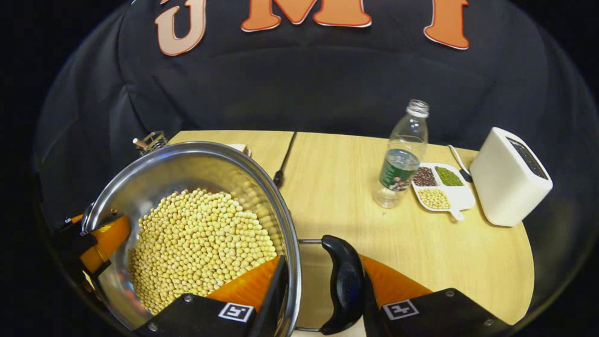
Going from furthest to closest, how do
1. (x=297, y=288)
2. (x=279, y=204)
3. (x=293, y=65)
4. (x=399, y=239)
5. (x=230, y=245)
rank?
(x=293, y=65) > (x=399, y=239) > (x=230, y=245) > (x=279, y=204) > (x=297, y=288)

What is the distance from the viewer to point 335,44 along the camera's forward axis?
0.41 meters

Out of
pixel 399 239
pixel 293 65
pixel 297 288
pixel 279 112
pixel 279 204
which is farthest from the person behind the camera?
pixel 279 112

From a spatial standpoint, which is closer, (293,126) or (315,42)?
(315,42)

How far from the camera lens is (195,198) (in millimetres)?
206

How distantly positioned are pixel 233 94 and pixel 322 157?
374mm

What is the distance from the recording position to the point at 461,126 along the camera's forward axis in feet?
1.61

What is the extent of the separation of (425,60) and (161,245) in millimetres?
711

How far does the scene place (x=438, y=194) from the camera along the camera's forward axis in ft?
1.04

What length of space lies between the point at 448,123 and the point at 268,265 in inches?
27.58

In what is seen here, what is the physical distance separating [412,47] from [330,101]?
12.64 inches

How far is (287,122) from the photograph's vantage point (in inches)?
24.52

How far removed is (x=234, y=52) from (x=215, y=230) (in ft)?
1.79

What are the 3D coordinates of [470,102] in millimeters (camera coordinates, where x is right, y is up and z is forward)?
(562, 259, 418)

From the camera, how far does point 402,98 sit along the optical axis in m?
0.49

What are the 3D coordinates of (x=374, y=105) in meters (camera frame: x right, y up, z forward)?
(0.225, 0.220, 0.532)

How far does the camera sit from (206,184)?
0.687ft

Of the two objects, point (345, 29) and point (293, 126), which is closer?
point (345, 29)

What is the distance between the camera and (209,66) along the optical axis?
0.49 meters

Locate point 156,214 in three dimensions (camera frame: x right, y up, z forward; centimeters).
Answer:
(-17.8, -6.2, 18.4)

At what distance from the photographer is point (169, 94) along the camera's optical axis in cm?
57.5

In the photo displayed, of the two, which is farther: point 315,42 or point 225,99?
point 225,99

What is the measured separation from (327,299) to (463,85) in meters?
0.72
